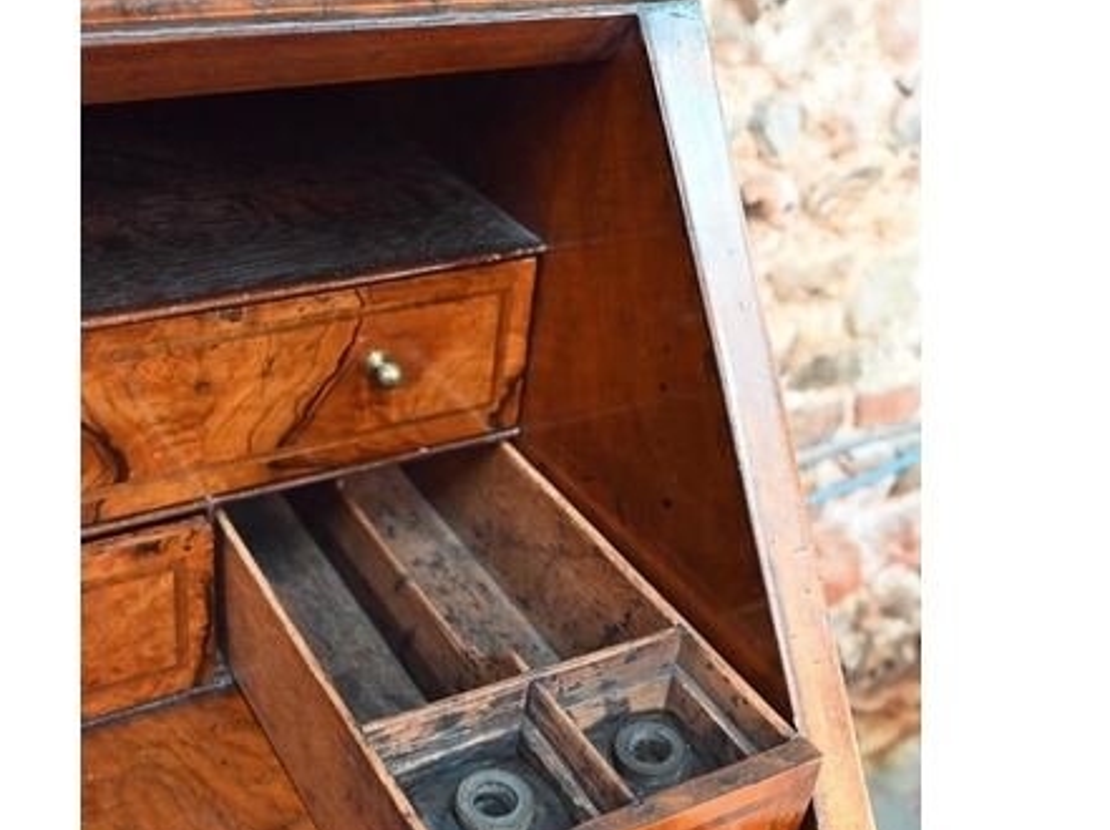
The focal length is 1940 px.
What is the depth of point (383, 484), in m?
0.991
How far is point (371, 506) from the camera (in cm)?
97.2
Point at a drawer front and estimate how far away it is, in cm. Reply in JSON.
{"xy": [298, 386], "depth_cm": 85.2}
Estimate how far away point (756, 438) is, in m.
0.795
